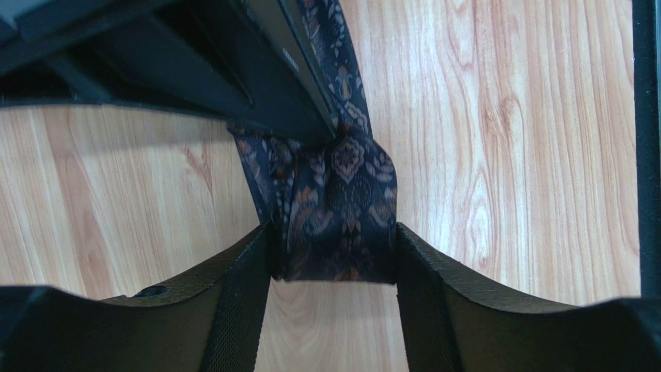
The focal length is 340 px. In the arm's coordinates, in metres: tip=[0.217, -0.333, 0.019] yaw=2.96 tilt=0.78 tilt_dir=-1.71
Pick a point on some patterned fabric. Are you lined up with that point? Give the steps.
Patterned fabric: at (322, 187)
Where the gripper would land if lowered vertically: (333, 231)
Gap right in the image: about -0.004 m
Gap up in the image: about 0.021 m
Image right, in the arm's axes = (cos(yaw), sin(yaw)) = (cos(2.96), sin(2.96)) = (-0.984, 0.181)
Image up, in the arm's axes = (-sin(yaw), cos(yaw)) = (-0.181, -0.984)
Move = gap right * image right + gap up * image up = -0.004 * (-0.984, 0.181) + 0.021 * (-0.181, -0.984) = (0.000, -0.021) m
New position = tip + move = (0.217, -0.333) + (0.000, -0.021) = (0.217, -0.354) m
Distance to move = sqrt(0.000^2 + (-0.021)^2) = 0.021 m
Lined up (within 0.02 m)? 0.021 >= 0.02, so no
